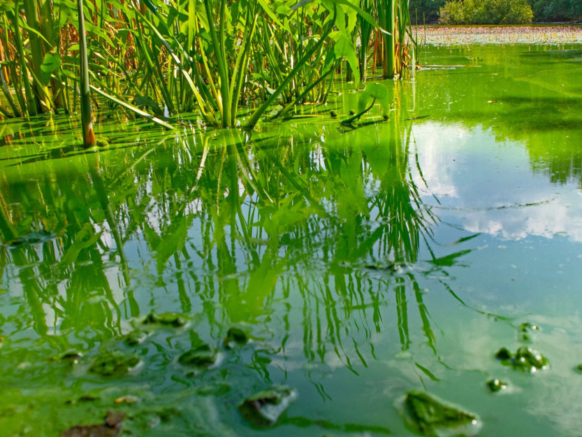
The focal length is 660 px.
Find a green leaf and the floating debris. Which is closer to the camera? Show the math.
Green leaf: at (338, 1), depth ≈ 148.0 cm
Floating debris: at (438, 416), depth ≈ 75.3 cm
Comparison: 75.3 < 148.0
Closer to the camera: floating debris
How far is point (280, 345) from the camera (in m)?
0.869
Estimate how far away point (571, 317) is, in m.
0.901
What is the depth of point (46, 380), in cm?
82.3
